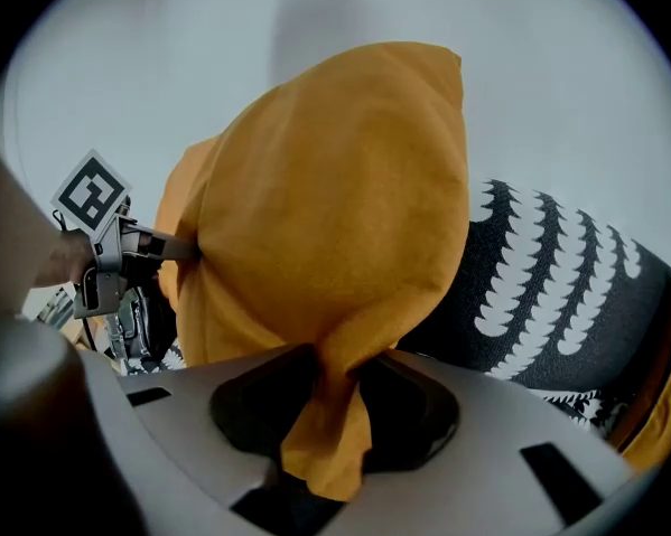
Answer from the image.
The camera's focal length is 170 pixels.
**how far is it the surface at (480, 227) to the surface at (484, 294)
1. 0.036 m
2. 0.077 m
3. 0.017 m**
2

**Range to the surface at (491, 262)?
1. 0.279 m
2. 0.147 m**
2

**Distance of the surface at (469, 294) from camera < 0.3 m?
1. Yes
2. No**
1

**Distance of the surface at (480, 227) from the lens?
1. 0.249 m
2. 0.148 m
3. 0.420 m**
2

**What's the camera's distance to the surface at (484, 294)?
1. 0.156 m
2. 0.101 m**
1

